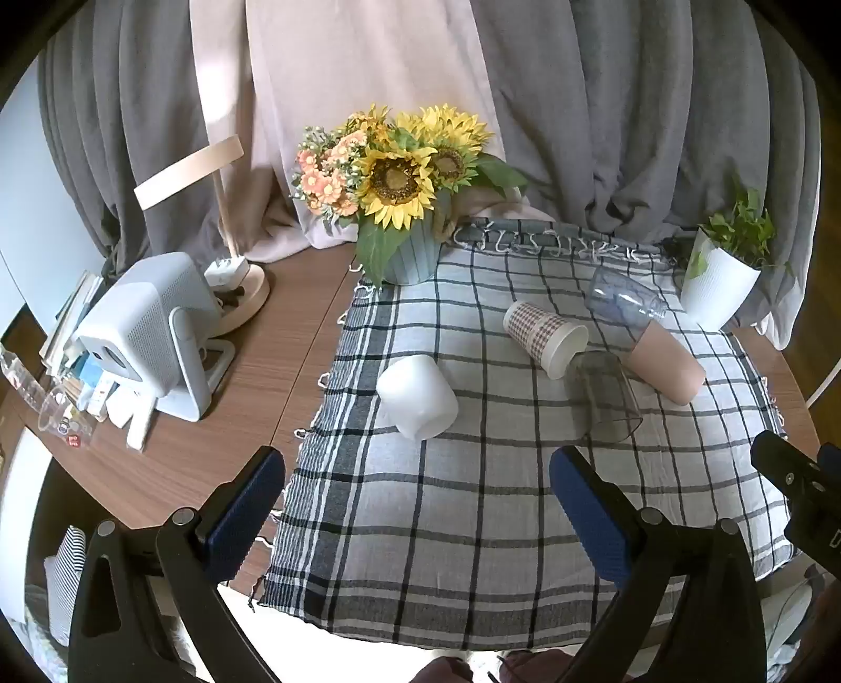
Question: Give the pixel coordinates of the checked paper cup.
Answer: 544,331

Question: Locate a checked cloth and estimate the distance from the camera (m).
Answer: 447,526, 0.269 m

Question: The pink cup is how far from the camera? [m] Answer in a sentence.
Answer: It's about 0.308 m away.

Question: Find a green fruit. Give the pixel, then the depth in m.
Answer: There isn't a green fruit in this view.

Question: Find the sunflower pot. Give the pixel, then the depth in m.
Answer: 410,252, 0.458 m

